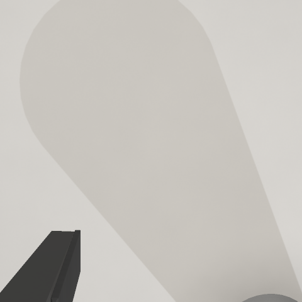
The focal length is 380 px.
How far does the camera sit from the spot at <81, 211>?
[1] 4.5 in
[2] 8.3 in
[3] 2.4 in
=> [2]
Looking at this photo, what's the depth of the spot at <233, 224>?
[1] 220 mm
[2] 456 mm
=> [1]
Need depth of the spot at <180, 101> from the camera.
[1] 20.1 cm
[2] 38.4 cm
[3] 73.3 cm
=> [1]
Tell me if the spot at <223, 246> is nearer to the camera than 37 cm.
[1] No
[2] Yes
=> [2]
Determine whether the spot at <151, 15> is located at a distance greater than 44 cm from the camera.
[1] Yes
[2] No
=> [2]
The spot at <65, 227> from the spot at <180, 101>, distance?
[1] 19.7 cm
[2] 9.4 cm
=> [2]
